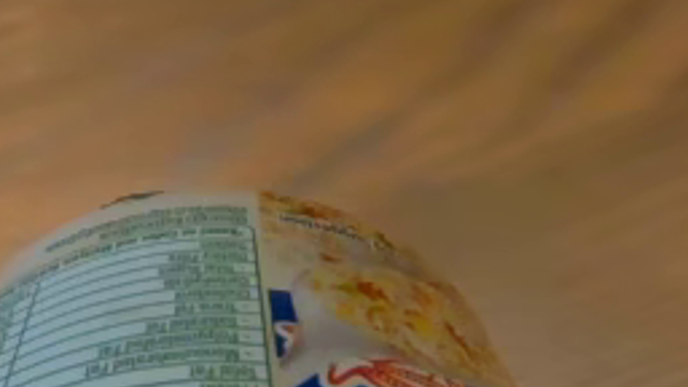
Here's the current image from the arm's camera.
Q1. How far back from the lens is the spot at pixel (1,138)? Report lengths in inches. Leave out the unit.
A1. 9.7

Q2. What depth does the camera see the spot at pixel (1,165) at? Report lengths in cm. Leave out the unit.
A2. 24.8

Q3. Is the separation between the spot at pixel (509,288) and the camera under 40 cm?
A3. Yes

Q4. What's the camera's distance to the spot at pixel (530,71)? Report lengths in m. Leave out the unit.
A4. 0.253

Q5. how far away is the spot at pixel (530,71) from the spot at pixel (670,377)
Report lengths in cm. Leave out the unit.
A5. 9.8

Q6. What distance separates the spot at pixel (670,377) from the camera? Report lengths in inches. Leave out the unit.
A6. 10.5

